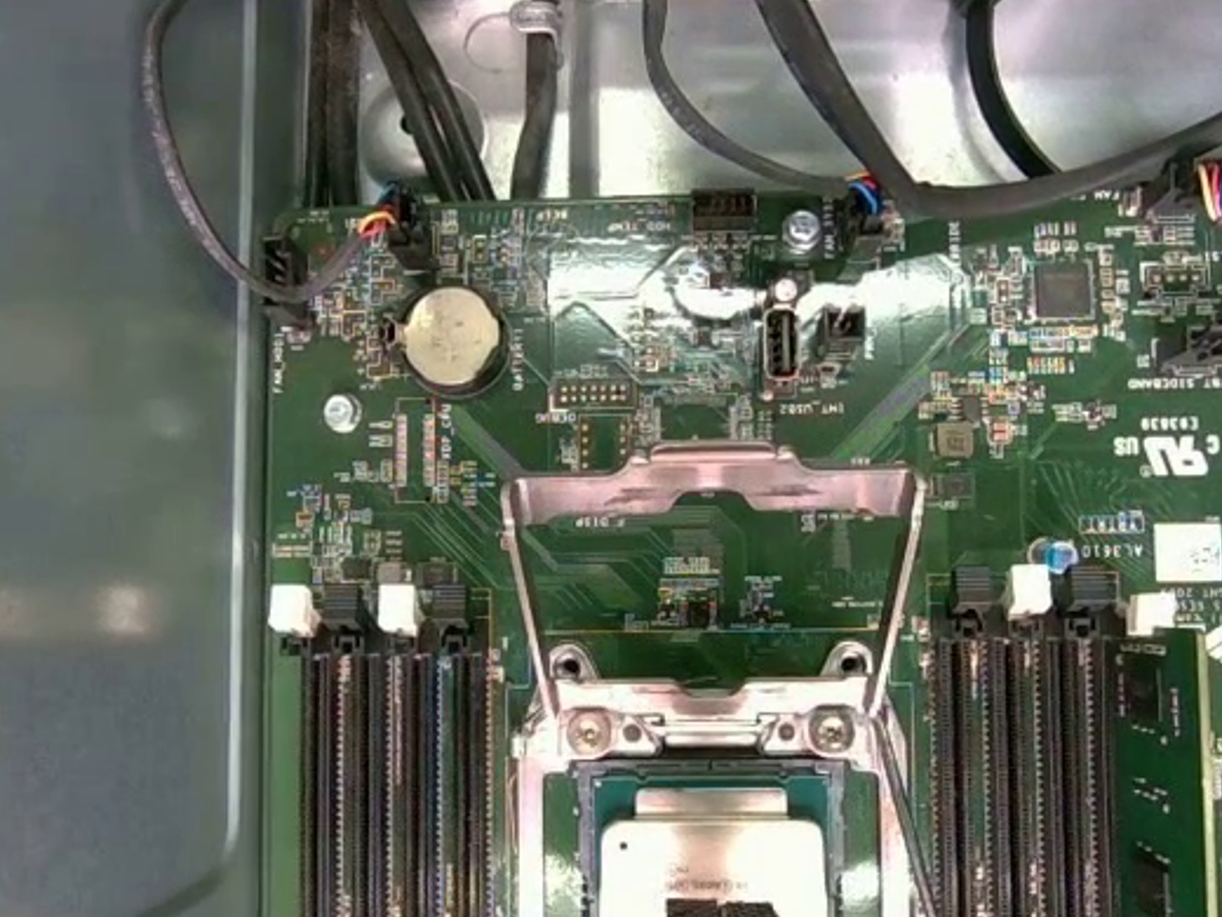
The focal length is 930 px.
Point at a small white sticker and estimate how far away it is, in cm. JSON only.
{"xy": [1185, 546], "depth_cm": 18.1}
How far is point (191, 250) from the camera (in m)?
0.169
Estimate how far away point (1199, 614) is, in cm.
18.0
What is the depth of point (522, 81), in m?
0.212
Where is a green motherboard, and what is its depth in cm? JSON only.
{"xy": [1133, 415], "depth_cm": 18.3}
